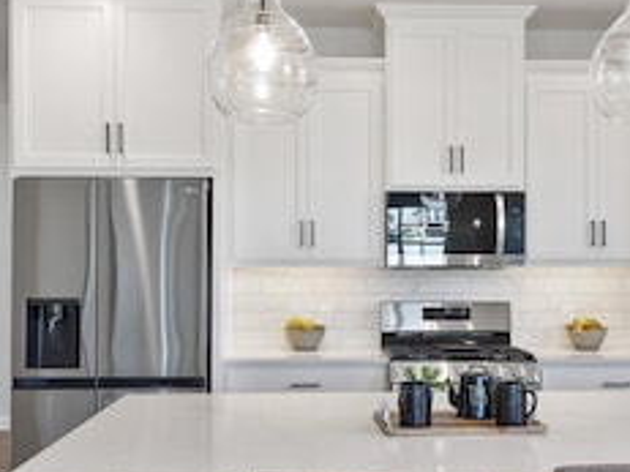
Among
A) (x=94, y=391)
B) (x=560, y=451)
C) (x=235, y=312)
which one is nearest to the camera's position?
(x=560, y=451)

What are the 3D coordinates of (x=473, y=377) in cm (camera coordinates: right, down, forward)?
(42, 37, 232)

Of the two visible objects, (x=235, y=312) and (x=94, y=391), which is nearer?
(x=94, y=391)

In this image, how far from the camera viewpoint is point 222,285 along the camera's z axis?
4.10 metres

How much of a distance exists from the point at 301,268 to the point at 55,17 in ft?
5.56

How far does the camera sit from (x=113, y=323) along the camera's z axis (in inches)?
155

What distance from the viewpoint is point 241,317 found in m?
4.77

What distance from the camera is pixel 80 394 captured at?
12.9 feet

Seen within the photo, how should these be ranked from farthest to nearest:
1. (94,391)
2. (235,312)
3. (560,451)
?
(235,312)
(94,391)
(560,451)

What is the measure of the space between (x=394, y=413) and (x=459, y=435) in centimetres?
25

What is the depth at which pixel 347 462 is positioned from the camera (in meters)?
1.86

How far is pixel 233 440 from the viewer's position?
6.95 feet

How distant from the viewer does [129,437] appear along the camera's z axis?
219cm

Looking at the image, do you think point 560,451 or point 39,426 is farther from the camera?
point 39,426

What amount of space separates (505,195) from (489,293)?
1.95 feet

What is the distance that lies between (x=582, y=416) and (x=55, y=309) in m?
2.41

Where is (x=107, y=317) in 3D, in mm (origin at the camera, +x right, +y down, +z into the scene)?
(-900, 364, 3941)

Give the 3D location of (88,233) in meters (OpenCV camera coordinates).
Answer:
(-0.99, 0.00, 3.99)

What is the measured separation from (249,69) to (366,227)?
2.16 m

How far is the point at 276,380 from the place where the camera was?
13.6ft

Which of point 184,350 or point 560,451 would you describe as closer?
point 560,451

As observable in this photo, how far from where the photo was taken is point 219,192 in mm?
4076

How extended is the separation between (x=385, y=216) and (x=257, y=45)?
7.12 ft
